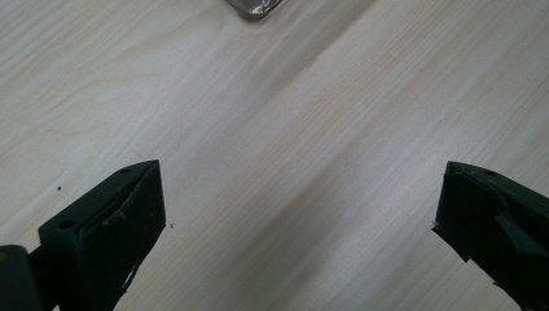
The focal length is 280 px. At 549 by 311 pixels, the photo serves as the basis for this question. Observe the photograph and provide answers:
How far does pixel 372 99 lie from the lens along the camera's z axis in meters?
0.155

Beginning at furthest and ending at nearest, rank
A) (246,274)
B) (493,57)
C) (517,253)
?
1. (493,57)
2. (246,274)
3. (517,253)

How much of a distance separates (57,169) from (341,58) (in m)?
0.163

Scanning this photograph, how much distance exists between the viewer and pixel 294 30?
16.0cm

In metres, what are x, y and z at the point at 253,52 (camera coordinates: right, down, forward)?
(-0.012, -0.058, 0.157)

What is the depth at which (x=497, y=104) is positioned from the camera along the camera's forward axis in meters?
0.158

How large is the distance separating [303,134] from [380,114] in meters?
0.044

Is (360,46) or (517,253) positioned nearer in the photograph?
(517,253)

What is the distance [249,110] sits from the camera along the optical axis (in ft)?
0.500

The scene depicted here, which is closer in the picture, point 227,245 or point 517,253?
point 517,253

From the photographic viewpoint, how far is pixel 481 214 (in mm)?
63

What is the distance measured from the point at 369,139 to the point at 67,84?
0.166 m

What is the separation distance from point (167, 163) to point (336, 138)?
3.56 inches

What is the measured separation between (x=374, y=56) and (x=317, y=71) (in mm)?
34

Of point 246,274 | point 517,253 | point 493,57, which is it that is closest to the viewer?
point 517,253

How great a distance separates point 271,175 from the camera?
0.485ft

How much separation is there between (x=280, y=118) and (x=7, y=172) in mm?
145

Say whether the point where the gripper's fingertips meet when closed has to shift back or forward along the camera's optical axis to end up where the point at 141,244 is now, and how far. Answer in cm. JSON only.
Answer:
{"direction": "back", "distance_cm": 3.5}

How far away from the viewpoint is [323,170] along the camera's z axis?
5.87 inches

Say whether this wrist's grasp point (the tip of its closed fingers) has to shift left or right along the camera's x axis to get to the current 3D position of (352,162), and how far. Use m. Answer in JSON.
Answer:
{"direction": "right", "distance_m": 0.032}

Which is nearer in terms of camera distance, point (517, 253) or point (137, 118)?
point (517, 253)

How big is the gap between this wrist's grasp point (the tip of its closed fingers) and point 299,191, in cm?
3.6

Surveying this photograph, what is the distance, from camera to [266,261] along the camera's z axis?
0.142 meters

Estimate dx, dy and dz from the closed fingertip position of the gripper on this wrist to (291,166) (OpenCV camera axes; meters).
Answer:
(0.000, -0.002, 0.035)

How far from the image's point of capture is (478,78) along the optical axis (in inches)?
6.29

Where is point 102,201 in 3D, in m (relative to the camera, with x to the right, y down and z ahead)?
(-0.040, 0.011, 0.066)

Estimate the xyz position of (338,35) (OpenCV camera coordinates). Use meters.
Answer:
(0.036, -0.069, 0.160)
